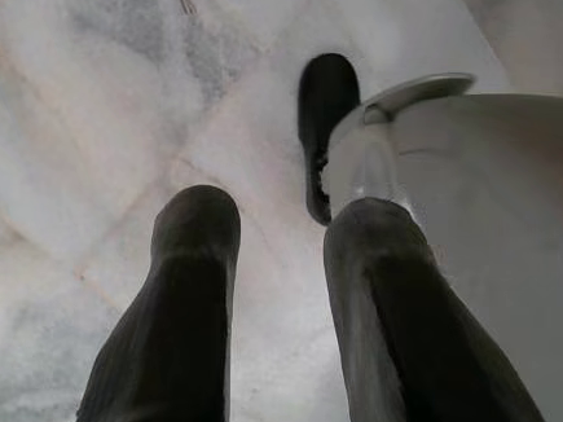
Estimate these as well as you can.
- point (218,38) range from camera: 0.59 meters
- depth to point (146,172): 0.62 meters
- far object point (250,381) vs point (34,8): Point (250,381)
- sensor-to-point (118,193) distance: 0.62 meters
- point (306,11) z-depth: 0.59 meters
